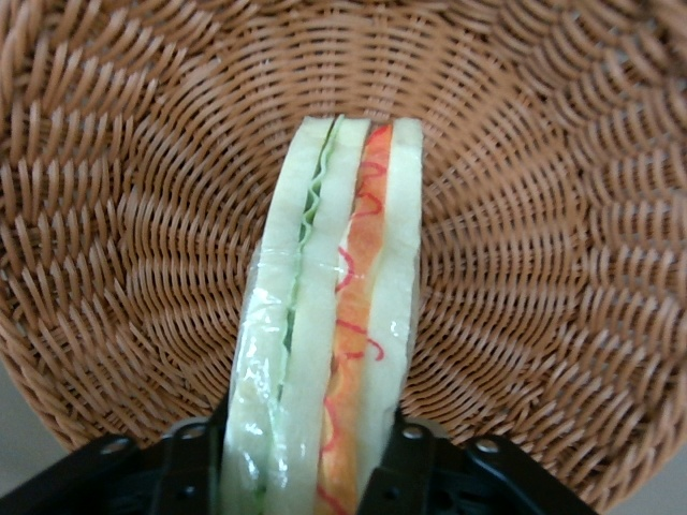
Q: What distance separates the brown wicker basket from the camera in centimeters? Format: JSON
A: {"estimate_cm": 18.4}
